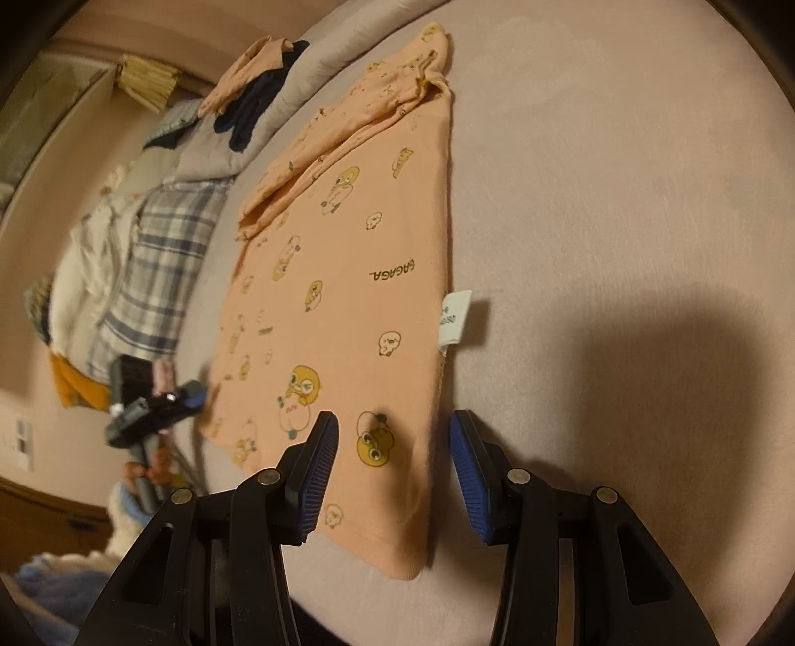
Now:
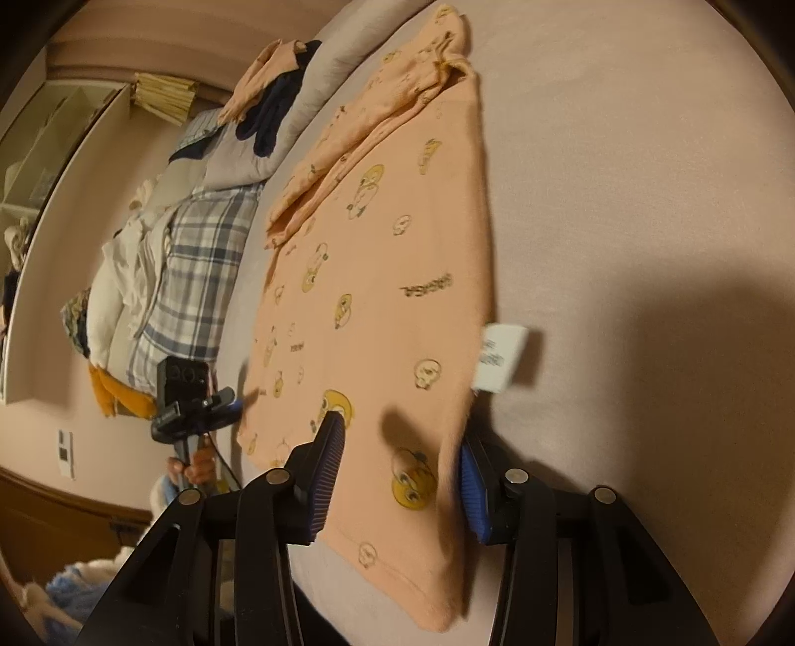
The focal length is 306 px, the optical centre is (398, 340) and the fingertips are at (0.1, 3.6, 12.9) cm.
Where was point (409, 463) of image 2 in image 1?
[371, 425]
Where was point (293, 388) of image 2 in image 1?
[261, 369]
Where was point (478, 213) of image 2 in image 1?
[441, 213]
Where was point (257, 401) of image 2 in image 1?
[221, 386]
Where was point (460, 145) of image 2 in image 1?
[431, 155]
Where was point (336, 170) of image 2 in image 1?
[312, 169]
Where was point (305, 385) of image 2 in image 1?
[274, 365]
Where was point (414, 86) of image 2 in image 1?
[394, 99]
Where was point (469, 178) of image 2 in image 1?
[436, 183]
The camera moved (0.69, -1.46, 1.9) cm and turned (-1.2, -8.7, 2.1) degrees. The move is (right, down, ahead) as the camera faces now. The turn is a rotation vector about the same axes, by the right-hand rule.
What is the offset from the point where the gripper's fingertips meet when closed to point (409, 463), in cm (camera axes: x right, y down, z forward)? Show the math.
In image 1: (371, 425)
Lens distortion: too large to triangulate
Estimated depth ≈ 11.4 cm
Right of the camera ≈ 0.4 cm
Down from the camera ≈ 4.9 cm
Offset = (right, down, depth) − fingertips = (0.4, 4.9, 11.4) − (0.1, 3.6, 12.9) = (0.3, 1.3, -1.5) cm
If I closed now, would that point be between the fingertips? yes
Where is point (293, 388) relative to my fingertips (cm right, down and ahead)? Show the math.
In image 1: (261, 369)
Lens distortion: small
With the camera's turn undone = (261, 369) rotated by (1.2, 8.7, -2.1) degrees = (315, 365)
Disparity in y = 365 − 388 = -23 px
Pixels from centre = 365 − 340 = 25 px
Depth = (focal length × move down − pixels from centre × move ahead) ÷ disparity = (306 × (-1.46) − 25 × 1.9) ÷ (-23) = (-446.76 − 47.5) ÷ (-23) = -494.26 ÷ (-23) = 21.5 cm
Right of the camera ≈ -7.8 cm
Down from the camera ≈ 3.5 cm
Offset = (right, down, depth) − fingertips = (-7.8, 3.5, 21.5) − (0.1, 3.6, 12.9) = (-7.9, -0.1, 8.6) cm
If I closed now, would that point be between the fingertips? no
